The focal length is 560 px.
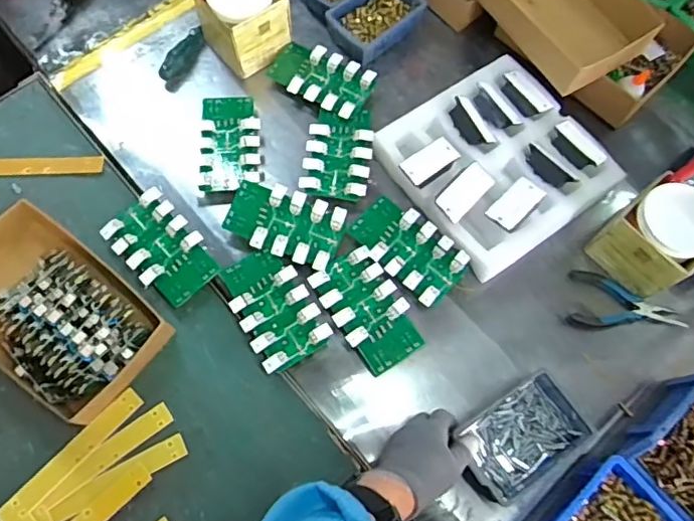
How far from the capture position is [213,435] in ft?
2.267

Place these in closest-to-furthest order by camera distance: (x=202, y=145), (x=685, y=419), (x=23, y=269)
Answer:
(x=685, y=419), (x=23, y=269), (x=202, y=145)

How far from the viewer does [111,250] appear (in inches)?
29.38

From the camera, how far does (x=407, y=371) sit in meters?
0.717

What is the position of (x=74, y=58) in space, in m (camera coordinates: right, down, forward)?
(-0.423, -0.314, 0.861)

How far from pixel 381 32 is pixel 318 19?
11.5 cm

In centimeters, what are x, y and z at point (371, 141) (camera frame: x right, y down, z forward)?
(3.6, -17.3, 80.9)

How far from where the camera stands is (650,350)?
75.9cm

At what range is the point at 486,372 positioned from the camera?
28.84 inches

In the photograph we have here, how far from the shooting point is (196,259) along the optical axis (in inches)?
29.28

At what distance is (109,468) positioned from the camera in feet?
2.192

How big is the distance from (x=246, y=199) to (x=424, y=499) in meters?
0.441

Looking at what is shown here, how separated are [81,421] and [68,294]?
0.161 metres

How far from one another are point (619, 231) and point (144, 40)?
759 millimetres

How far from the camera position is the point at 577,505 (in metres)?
0.655

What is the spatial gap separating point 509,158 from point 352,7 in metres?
0.347

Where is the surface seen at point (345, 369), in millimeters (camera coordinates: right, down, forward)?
(-2, 140, 723)

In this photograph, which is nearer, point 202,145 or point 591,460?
point 591,460

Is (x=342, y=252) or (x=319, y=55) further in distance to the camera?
(x=319, y=55)

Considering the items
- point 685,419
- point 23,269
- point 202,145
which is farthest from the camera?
point 202,145

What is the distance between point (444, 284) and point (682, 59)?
1.693ft

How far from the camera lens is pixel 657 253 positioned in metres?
0.683

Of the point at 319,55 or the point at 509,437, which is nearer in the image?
the point at 509,437
